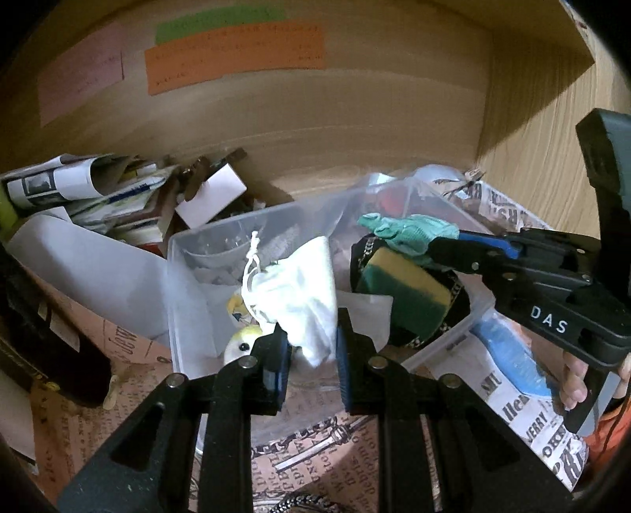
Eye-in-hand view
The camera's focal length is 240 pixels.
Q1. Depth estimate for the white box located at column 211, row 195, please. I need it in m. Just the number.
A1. 0.216

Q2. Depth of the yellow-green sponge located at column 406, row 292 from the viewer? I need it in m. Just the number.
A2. 0.150

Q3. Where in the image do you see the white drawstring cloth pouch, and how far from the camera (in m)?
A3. column 293, row 293, 0.111 m

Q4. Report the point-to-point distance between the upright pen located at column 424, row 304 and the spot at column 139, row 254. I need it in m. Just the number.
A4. can't see any upright pen

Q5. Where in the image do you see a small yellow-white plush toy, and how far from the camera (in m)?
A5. column 242, row 343, 0.144 m

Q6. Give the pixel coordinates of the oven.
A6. not in the image

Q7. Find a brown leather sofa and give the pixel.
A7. no brown leather sofa visible

